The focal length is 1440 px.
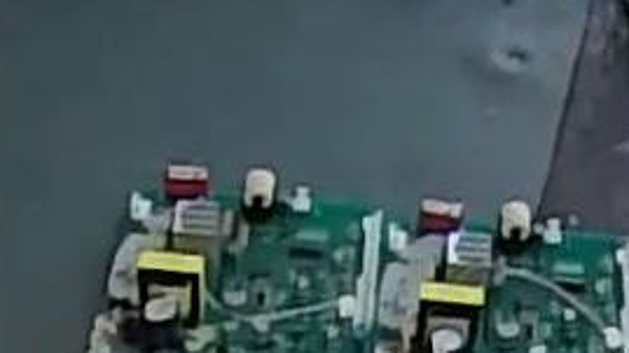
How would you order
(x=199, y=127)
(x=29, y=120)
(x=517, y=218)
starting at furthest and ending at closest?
(x=199, y=127) → (x=29, y=120) → (x=517, y=218)

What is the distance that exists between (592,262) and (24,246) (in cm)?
34.3

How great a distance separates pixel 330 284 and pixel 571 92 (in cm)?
20.3

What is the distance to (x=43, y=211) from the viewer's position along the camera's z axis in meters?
0.835

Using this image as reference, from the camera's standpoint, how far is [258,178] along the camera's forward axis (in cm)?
69.4

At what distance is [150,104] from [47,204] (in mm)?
97

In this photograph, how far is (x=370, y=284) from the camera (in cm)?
67.7

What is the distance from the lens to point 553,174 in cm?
74.2

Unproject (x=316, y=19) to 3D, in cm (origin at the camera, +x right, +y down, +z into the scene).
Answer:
(0.1, -9.5, 87.6)

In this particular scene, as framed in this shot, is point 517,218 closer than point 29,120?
Yes

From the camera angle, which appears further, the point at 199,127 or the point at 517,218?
the point at 199,127

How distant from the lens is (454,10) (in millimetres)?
831

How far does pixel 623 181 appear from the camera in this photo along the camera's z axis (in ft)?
2.464

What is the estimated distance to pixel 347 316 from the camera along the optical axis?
66.2cm

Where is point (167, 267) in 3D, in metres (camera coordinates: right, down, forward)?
(-0.064, 0.040, 0.636)

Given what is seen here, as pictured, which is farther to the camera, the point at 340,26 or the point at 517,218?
the point at 340,26

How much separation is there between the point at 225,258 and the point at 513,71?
0.209 m

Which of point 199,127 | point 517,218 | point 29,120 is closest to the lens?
point 517,218

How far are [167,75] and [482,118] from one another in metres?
0.200

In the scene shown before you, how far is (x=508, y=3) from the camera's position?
2.759 ft

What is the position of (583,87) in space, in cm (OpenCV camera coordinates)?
(15.1, -5.0, 79.9)

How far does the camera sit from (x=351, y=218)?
0.708 meters

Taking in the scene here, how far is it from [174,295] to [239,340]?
40 mm
